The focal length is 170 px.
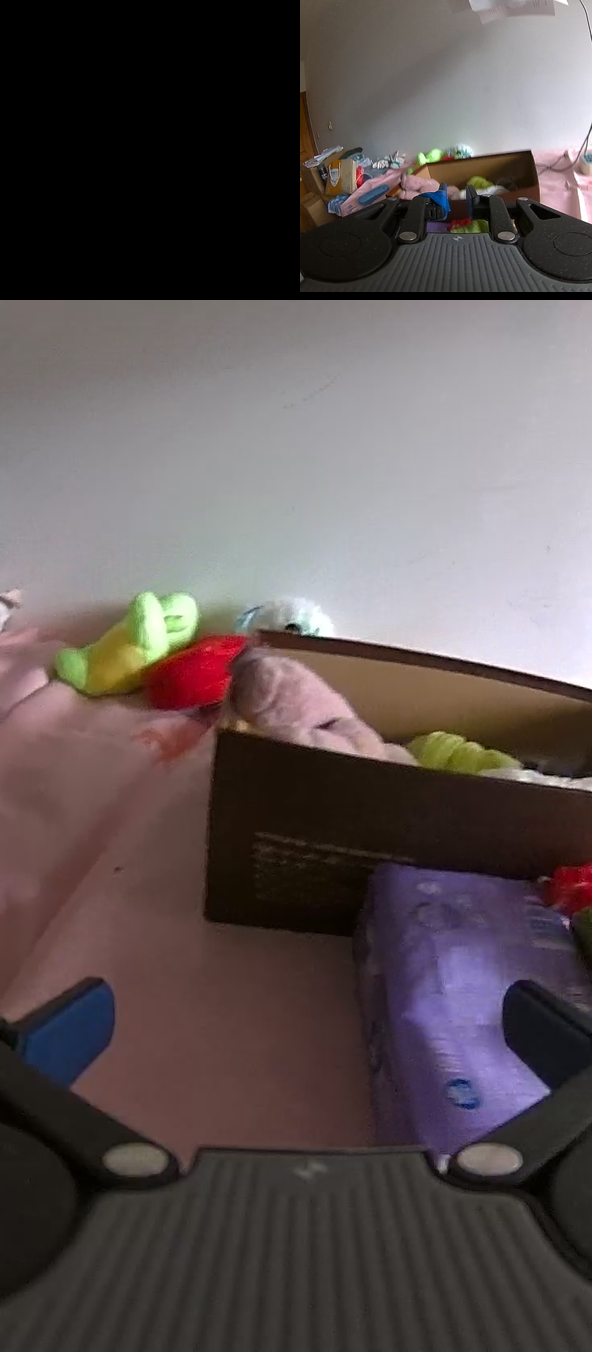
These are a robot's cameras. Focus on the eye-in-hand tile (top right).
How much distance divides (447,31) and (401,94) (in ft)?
1.350

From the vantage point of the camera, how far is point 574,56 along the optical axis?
0.426m

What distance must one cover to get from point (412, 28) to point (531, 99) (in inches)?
27.09

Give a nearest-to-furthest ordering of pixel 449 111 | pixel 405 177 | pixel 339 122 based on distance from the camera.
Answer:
pixel 405 177 → pixel 449 111 → pixel 339 122

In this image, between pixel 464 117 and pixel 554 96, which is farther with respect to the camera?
pixel 464 117

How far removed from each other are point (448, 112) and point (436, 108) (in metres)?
0.063

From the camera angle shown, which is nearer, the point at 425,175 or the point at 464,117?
the point at 425,175

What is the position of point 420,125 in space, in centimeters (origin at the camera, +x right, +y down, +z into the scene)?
(-13.0, -10.6, 86.0)

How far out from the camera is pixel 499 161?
0.434 metres

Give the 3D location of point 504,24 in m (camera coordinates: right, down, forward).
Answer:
(0.226, -0.494, 0.517)

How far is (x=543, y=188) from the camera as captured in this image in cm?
38.0

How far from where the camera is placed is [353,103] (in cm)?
111.4

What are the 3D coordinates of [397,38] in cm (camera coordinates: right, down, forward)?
(-27.9, -60.0, 76.8)

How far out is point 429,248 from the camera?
0.050 meters

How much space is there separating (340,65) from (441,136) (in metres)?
1.123

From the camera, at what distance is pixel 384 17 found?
0.761m

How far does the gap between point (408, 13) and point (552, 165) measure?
99.7cm

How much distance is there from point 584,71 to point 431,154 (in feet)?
2.474

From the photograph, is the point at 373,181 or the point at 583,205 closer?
the point at 583,205

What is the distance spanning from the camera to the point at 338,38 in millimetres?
1034

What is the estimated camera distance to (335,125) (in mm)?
1364

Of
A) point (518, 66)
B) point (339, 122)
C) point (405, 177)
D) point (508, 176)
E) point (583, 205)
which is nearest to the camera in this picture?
point (583, 205)

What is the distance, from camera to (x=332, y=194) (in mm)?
752
